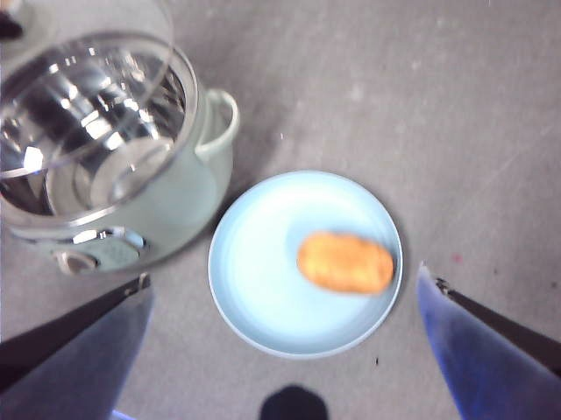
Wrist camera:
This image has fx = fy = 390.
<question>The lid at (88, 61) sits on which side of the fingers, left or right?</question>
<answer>Left</answer>
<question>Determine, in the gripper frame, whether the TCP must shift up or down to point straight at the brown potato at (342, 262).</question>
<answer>Down</answer>
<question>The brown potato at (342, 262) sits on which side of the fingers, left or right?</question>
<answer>Right</answer>
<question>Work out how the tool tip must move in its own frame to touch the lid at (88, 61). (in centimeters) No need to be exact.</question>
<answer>Left 22 cm, up 7 cm, forward 35 cm</answer>
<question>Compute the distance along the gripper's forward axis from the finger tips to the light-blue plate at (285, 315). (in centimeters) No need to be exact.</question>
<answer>22 cm</answer>
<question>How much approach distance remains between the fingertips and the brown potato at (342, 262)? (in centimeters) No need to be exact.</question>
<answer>21 cm</answer>
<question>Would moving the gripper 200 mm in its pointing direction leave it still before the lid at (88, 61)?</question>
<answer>Yes</answer>
